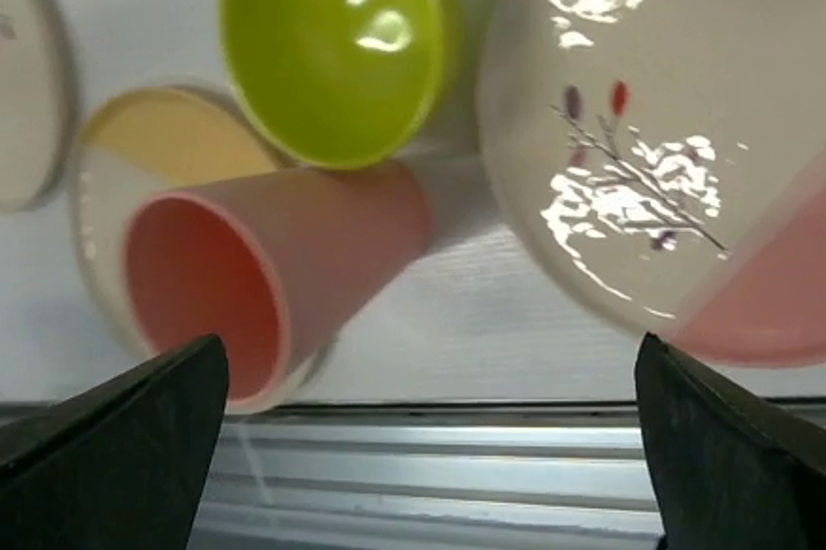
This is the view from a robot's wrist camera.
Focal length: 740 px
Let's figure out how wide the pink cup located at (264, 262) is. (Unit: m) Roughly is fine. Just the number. 0.07
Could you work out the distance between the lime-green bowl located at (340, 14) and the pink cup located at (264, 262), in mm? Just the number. 140
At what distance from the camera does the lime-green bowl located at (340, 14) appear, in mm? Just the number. 339
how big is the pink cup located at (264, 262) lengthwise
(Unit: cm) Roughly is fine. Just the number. 11
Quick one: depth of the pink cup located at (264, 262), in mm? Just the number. 259
